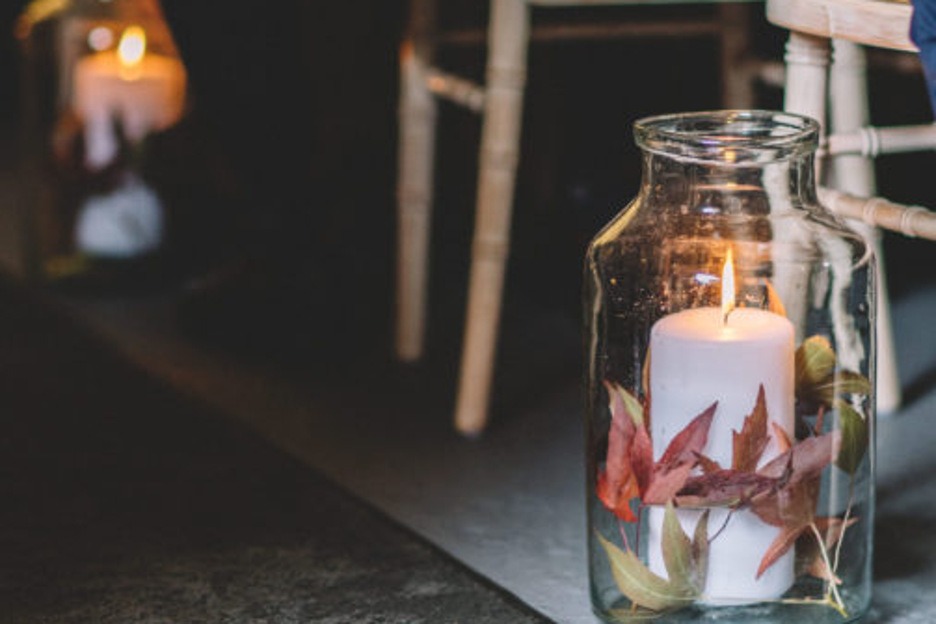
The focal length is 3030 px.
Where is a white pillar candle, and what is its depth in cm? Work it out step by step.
Pixel: (734, 388)
Endpoints: (726, 261), (734, 600)
Size in pixels = sqrt((734 - 726)^2 + (600 - 261)^2) = 339 px
True size: about 21.9 cm
Distance from the camera = focal length * true size / size in pixels = 3030 * 21.9 / 339 = 195.7 cm
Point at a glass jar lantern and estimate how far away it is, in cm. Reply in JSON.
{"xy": [730, 395], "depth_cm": 195.3}
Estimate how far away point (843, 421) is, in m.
2.01
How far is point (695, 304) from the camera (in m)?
2.01
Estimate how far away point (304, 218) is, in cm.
287.2
